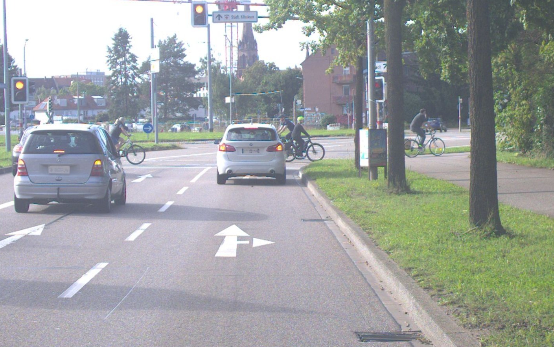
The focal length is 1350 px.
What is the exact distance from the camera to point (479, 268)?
1343 centimetres

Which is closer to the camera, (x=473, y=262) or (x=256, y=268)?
(x=473, y=262)

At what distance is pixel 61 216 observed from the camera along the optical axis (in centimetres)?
2273

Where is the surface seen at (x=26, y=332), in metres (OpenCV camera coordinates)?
(-1.91, 1.20, 10.28)

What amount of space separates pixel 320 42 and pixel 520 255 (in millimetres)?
21467

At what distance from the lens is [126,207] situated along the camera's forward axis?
82.3 feet

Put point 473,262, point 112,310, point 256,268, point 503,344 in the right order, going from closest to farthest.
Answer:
point 503,344 → point 112,310 → point 473,262 → point 256,268

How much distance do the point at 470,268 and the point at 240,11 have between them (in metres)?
39.2

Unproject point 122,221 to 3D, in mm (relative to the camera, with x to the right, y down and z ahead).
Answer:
(-2517, 769, 22010)

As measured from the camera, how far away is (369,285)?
1342cm

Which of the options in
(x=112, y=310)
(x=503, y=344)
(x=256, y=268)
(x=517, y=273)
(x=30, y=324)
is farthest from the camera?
(x=256, y=268)

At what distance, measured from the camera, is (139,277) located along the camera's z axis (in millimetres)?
13965

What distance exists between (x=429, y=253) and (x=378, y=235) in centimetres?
287

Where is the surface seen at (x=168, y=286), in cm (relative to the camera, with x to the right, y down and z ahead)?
(-106, 110, 1319)

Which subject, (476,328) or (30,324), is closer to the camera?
(476,328)

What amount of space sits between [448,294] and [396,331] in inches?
47.0

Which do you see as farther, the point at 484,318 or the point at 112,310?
the point at 112,310

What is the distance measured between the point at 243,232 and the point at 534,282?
328 inches

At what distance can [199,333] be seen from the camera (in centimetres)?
1026

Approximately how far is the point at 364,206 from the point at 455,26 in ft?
22.9

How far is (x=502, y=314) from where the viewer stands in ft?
32.7

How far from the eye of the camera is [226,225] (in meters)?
21.3

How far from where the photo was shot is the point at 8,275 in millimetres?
14086
